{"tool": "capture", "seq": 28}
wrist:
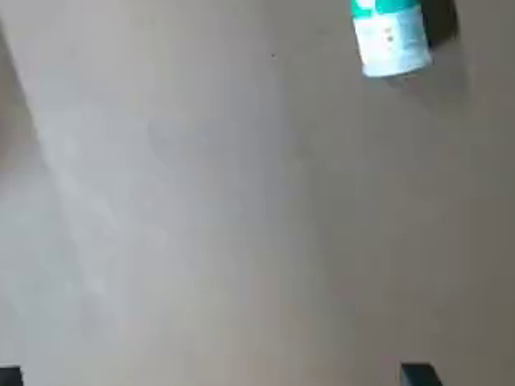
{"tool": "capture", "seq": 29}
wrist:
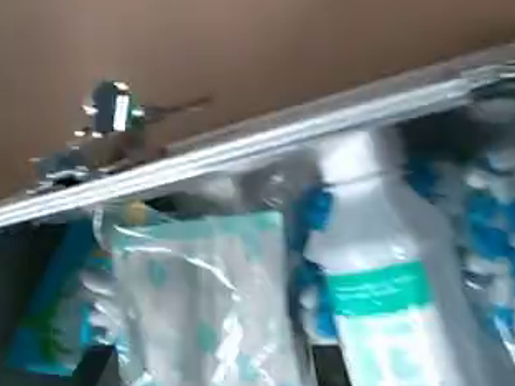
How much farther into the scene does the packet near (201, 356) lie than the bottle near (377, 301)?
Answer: 3.3 cm, approximately.
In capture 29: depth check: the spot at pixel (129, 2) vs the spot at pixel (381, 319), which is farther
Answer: The spot at pixel (129, 2) is more distant.
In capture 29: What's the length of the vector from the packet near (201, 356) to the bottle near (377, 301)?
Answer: About 7.1 cm.
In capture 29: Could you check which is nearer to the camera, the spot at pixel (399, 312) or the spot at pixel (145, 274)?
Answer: the spot at pixel (399, 312)
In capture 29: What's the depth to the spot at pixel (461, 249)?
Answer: Close to 20.7 cm.
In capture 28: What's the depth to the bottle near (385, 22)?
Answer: Maybe 40.2 cm.
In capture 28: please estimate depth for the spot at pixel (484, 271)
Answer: Around 49.7 cm.
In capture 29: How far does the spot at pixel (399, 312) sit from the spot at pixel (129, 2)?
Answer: Somewhere around 18.7 cm.
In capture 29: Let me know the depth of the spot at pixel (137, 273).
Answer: Its depth is about 23.6 cm.
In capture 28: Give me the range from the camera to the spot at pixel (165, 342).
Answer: The depth is 58.5 cm.
